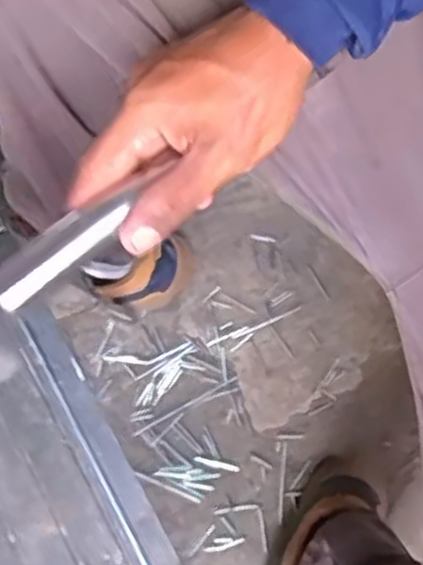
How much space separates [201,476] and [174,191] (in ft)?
1.730

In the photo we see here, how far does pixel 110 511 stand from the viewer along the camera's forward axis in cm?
44.6

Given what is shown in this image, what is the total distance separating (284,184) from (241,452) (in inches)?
18.52

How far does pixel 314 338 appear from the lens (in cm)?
82.9

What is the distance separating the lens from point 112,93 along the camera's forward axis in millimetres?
562

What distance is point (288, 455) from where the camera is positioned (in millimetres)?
828

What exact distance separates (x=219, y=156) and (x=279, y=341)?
495 mm

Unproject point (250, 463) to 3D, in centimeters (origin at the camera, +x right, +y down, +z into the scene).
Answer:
(4.5, 19.4, 83.1)

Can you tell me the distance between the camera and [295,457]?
82.7 cm

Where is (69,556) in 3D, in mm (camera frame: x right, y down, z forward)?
(-77, 151, 444)

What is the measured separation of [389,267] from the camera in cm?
41.6

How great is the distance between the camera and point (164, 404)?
0.846 metres

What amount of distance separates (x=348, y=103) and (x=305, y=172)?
46 mm

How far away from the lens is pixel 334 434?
82.3 centimetres

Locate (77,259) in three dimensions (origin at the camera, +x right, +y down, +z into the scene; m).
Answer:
(-0.064, -0.012, 0.378)

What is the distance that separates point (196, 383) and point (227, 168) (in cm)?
51.2

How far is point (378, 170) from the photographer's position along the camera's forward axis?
1.350ft

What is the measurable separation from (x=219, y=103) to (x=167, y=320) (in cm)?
52.6
